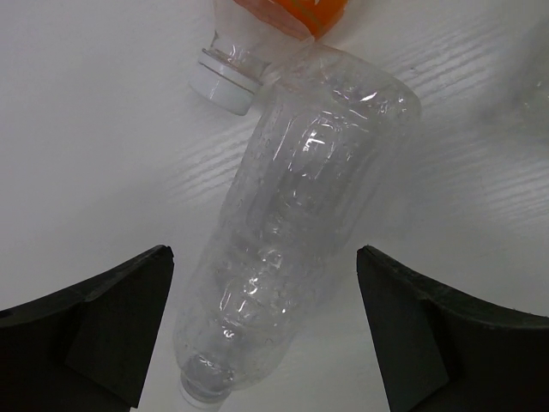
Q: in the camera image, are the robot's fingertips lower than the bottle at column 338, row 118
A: yes
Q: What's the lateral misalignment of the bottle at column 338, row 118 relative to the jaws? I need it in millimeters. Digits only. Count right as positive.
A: 31
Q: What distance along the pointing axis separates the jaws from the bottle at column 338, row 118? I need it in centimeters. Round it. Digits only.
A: 3
